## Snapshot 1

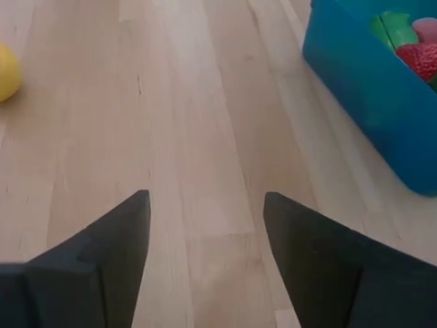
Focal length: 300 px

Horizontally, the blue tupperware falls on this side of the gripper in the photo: right
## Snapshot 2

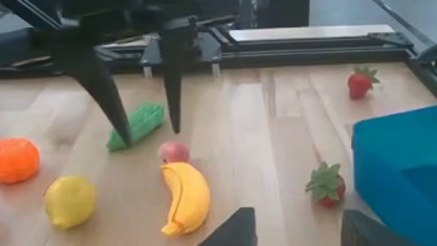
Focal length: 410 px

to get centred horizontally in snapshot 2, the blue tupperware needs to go left.
